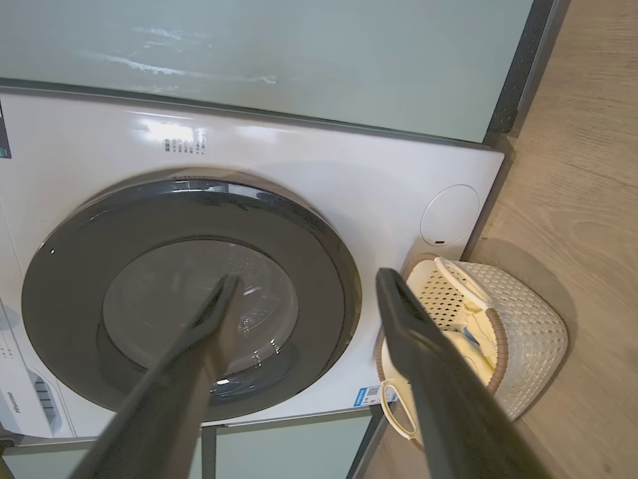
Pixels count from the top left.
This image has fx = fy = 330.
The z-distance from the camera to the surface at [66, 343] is 0.466 metres.
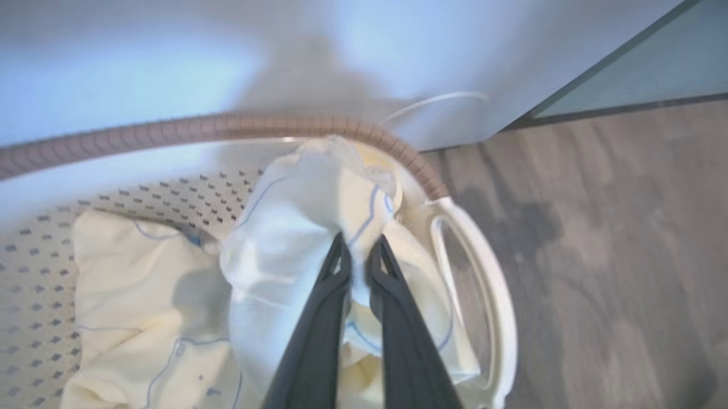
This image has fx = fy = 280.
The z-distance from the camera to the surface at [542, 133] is 0.406 metres.
